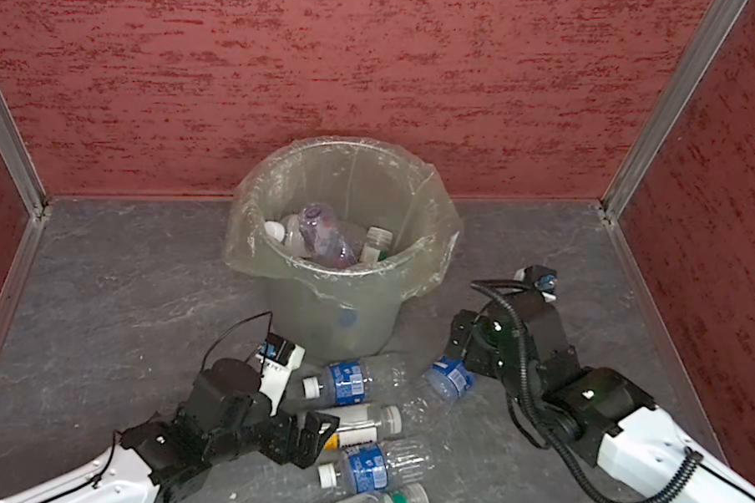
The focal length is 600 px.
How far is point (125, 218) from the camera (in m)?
1.217
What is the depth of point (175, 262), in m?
1.143
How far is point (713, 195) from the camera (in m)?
0.987
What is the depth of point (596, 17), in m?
0.957
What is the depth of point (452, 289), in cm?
111.4
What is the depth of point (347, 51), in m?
1.000
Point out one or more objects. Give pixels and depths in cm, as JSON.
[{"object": "tall clear bottle white cap", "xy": [321, 236], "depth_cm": 91.3}, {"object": "grey mesh waste bin", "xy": [347, 230], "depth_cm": 100.0}, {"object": "clear plastic bin liner", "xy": [341, 211], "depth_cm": 101.6}]
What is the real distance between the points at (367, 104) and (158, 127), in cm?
38.7
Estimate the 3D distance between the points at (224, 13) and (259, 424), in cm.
63.2
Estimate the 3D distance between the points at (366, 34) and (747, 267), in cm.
68.2
